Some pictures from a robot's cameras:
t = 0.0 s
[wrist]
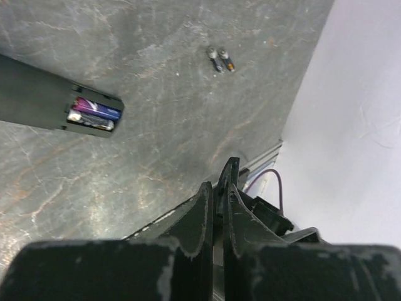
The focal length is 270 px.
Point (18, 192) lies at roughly 8.7 inches from the camera.
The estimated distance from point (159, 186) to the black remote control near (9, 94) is 9.0 inches.
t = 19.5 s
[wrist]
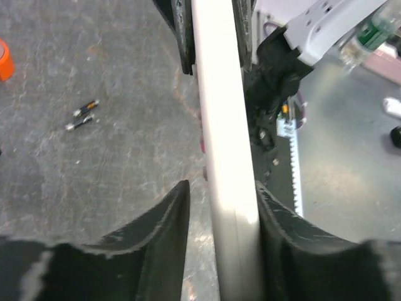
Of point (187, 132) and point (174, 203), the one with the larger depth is point (187, 132).
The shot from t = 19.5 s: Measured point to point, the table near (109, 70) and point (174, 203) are 16.5 inches apart.
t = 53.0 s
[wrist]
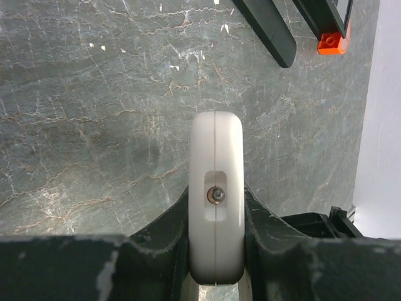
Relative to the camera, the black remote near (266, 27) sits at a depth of 10.8 inches.
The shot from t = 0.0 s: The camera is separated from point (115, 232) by 13.8 inches.
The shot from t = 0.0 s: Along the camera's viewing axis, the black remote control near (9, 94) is 6.7 inches out.
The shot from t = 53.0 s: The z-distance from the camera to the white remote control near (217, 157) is 3.2 inches.
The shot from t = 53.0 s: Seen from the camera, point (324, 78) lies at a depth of 17.2 inches.
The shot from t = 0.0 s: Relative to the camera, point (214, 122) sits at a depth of 16.3 inches.
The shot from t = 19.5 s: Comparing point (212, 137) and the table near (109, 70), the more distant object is the table near (109, 70).
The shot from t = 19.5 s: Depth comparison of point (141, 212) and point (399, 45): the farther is point (399, 45).
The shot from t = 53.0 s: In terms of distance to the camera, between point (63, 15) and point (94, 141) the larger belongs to point (94, 141).
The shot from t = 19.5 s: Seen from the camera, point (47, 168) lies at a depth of 14.5 inches.
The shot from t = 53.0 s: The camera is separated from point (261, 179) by 13.2 inches.
